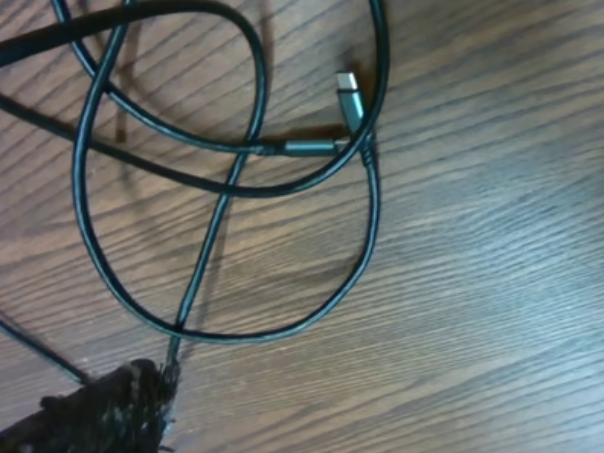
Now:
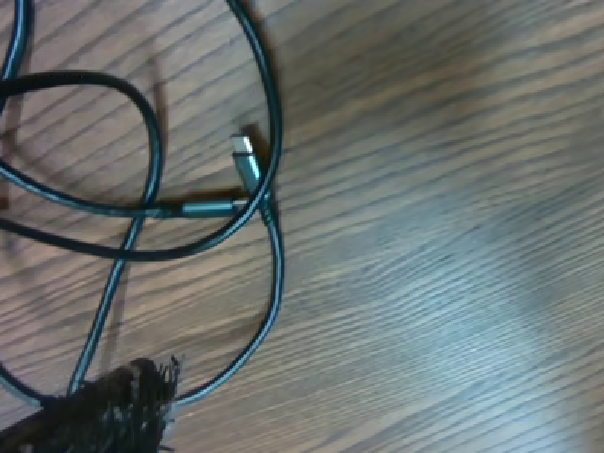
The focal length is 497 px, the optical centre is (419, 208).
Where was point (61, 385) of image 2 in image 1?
[170, 310]
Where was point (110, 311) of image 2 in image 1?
[213, 246]
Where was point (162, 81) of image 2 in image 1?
[269, 15]
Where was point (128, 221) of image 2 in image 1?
[233, 157]
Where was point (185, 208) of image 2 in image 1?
[287, 146]
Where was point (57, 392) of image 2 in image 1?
[166, 317]
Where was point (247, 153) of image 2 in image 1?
[352, 90]
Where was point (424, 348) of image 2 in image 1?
[516, 302]
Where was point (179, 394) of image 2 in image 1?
[271, 329]
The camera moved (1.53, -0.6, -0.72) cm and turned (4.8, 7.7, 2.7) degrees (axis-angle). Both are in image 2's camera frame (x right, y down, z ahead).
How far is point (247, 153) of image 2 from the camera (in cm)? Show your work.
Match in image 1: (352, 90)
Lens distortion: small
With the camera's turn undone = (352, 90) rotated by (-4.8, -7.7, -2.7) degrees = (279, 135)
Shift in x = 279 - 247 = 32 px
Pixels from centre = 279 - 419 = -140 px
Depth = (focal length * move right - pixels from centre * move ahead) / shift = (497 * 1.53 - (-140) * (-0.72)) / 32 = (760.41 - 100.8) / 32 = 659.61 / 32 = 20.6 cm
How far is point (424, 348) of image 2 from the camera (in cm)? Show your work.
Match in image 1: (516, 302)
Lens distortion: small
With the camera's turn undone = (516, 302) rotated by (-4.8, -7.7, -2.7) degrees = (454, 341)
Shift in x = 454 - 424 = 30 px
Pixels from centre = 454 - 419 = 35 px
Depth = (focal length * move right - pixels from centre * move ahead) / shift = (497 * 1.53 - 35 * (-0.72)) / 30 = (760.41 - (-25.2)) / 30 = 785.61 / 30 = 26.2 cm
